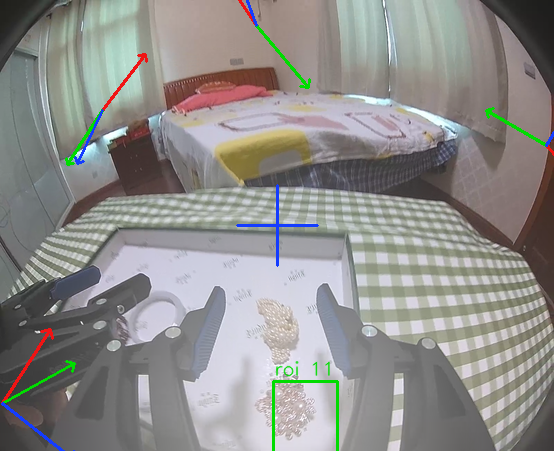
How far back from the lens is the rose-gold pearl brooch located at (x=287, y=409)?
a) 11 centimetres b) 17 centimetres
a
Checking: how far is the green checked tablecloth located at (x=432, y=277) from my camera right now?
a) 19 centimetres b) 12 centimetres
a
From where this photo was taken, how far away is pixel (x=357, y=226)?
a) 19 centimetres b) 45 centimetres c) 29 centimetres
c
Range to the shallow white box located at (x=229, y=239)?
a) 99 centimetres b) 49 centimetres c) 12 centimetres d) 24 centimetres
d
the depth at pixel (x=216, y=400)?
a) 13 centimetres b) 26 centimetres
a
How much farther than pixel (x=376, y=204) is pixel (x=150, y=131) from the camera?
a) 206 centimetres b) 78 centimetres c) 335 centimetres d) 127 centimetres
d
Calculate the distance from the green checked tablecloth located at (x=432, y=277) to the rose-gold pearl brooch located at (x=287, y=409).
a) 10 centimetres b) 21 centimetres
b
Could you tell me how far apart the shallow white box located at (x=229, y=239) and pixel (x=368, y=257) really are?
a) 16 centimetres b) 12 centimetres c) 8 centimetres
a
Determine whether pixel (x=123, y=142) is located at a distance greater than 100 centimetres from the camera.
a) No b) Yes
b
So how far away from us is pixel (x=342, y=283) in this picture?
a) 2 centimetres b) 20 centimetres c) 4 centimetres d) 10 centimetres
b
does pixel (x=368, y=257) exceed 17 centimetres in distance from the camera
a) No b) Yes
b
